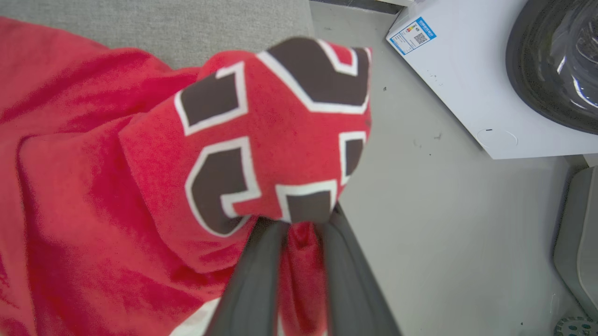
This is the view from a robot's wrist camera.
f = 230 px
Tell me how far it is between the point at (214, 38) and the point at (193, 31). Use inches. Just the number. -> 0.5
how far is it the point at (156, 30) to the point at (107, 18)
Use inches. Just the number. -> 1.0
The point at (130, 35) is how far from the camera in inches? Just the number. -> 5.2
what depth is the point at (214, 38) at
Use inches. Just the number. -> 6.1
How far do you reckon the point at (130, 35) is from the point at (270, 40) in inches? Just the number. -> 3.6
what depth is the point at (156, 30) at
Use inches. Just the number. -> 5.4
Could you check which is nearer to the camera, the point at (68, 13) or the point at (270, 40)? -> point at (68, 13)
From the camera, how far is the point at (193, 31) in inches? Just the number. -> 5.8
